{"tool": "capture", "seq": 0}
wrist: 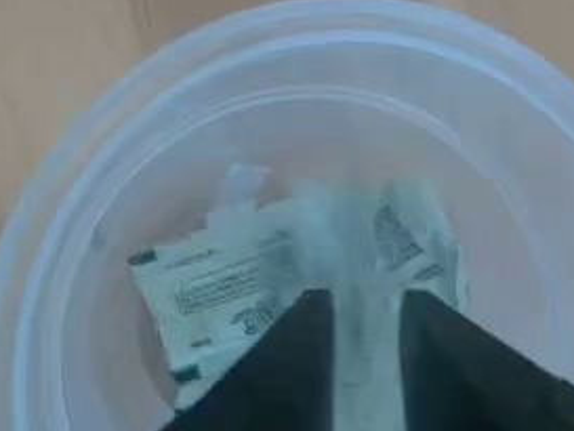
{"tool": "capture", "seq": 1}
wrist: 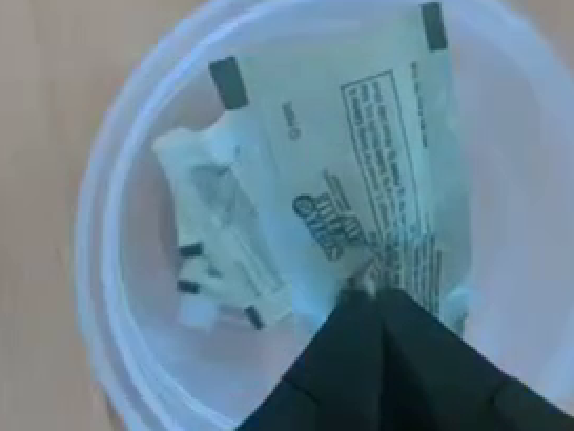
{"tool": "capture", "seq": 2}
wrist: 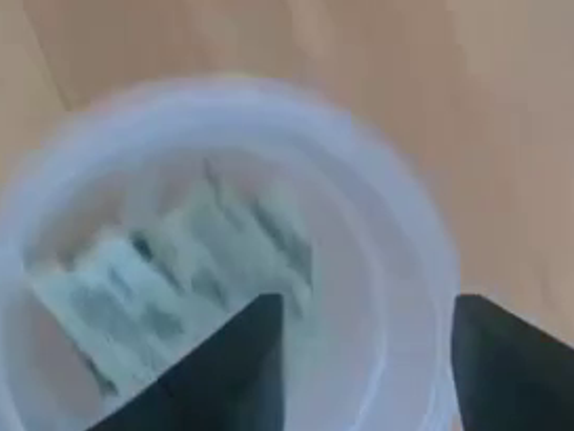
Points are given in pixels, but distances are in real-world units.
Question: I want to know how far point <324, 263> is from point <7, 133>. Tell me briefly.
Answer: Approximately 10.2cm.

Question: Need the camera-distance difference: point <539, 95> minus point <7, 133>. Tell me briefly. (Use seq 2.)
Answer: By about 5.9cm.

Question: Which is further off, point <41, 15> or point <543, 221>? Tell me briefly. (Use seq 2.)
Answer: Point <543, 221>, it's more distant.

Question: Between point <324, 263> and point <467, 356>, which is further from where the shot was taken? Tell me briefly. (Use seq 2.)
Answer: The more distant is point <324, 263>.

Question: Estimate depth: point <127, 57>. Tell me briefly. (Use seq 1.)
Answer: It's roughly 19.4cm from the lens.

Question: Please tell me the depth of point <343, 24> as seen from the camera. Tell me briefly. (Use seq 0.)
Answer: Approximately 10.3cm.

